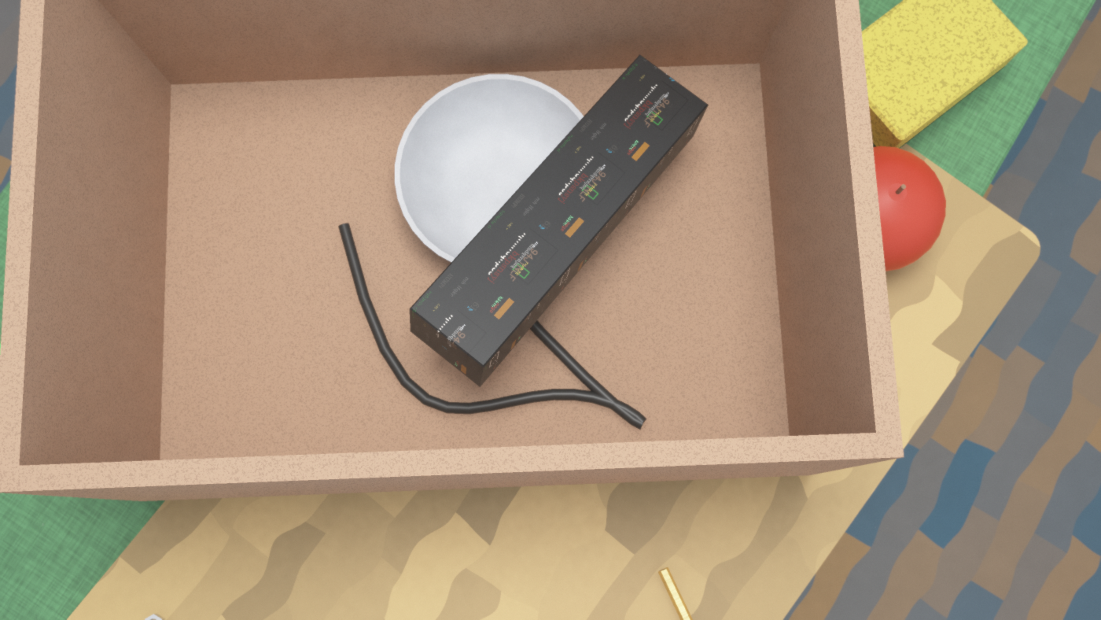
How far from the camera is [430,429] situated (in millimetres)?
628

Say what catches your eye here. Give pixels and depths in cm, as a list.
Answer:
- bowl (475,154): 65.5 cm
- box (556,220): 56.7 cm

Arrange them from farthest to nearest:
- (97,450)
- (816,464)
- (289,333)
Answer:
(289,333) > (97,450) > (816,464)

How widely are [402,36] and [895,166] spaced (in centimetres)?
28.1

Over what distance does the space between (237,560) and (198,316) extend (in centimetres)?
14.2

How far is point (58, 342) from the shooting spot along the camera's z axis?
0.500m

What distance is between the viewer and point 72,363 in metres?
0.514

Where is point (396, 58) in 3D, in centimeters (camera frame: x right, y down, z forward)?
(-9.0, -14.7, 64.4)

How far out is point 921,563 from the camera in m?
1.342

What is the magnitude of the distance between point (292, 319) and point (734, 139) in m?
0.283

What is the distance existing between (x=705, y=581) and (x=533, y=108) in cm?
28.9

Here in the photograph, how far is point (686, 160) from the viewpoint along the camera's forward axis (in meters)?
0.659

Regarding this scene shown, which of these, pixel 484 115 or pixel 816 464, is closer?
pixel 816 464

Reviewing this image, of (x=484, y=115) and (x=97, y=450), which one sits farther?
(x=484, y=115)

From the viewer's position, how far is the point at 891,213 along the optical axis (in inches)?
23.21

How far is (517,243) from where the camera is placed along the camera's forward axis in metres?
0.560

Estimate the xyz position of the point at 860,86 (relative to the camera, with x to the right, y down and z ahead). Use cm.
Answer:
(13.9, -10.0, 49.1)

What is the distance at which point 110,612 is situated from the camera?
2.006ft
